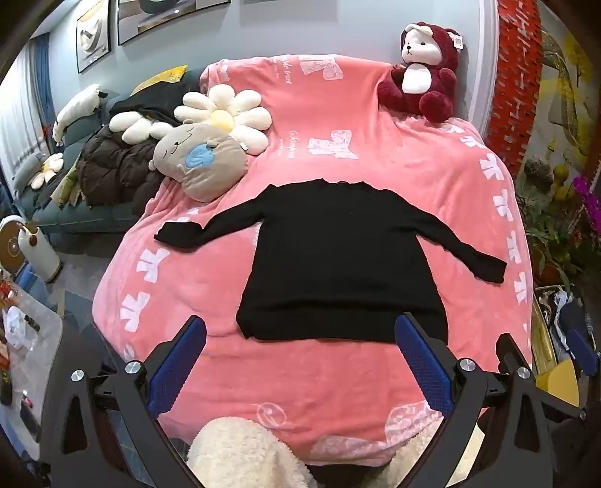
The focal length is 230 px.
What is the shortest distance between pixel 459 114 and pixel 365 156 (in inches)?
22.80

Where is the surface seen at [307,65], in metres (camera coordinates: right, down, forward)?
(0.030, -1.014, 0.965)

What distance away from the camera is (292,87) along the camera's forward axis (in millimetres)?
1028

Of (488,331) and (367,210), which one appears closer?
(488,331)

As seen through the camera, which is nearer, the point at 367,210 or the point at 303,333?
the point at 303,333

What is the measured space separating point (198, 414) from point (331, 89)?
1.39 m

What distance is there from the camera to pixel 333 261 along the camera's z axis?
1.577 feet

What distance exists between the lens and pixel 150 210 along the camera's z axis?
76.6cm

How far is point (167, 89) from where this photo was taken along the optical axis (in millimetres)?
823

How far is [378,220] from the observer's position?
570 mm

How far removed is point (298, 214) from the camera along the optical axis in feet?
1.93

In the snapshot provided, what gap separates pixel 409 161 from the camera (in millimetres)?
851

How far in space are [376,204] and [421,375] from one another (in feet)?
1.96

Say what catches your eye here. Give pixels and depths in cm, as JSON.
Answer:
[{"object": "maroon plush bear", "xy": [421, 71], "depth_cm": 77.5}, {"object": "pink blanket", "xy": [338, 375], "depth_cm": 34.2}, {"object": "flower cushion", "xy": [225, 113], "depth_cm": 100.1}, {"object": "round face cushion", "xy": [199, 161], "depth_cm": 72.7}]

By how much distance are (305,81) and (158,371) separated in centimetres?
134.8

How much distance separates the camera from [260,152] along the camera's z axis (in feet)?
3.45

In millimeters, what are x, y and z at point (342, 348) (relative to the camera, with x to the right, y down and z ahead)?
(70, 164, 369)

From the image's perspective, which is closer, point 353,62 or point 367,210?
point 367,210
